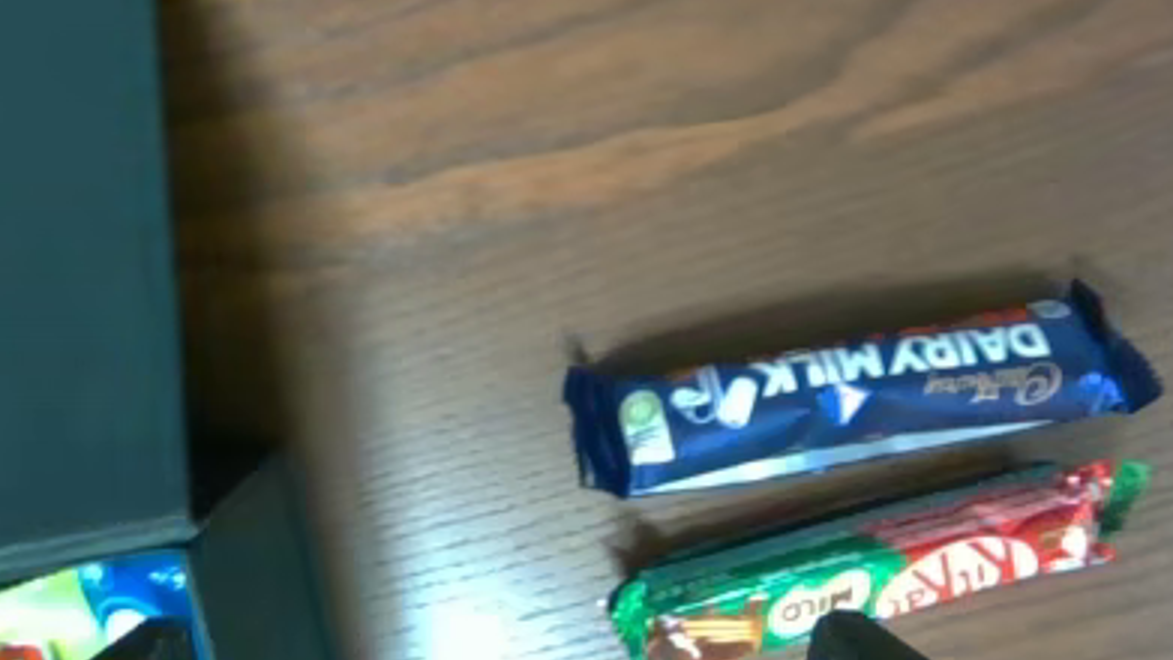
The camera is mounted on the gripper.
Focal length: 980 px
[request] gripper aperture needed for the green packet near (727, 604) in inches? A rough figure will do.
[reply] From the image, the width of the green packet near (727, 604) is estimated at 1 in.
[request] Along the viewing direction, how far away is the blue Oreo pack near (1027, 367) in inches? A rough figure will do.
[reply] From the viewpoint of this photo, the blue Oreo pack near (1027, 367) is 10 in away.
[request] How long do you think the green packet near (727, 604) is in inches? A rough figure will do.
[reply] At its longest, the green packet near (727, 604) measures roughly 6 in.
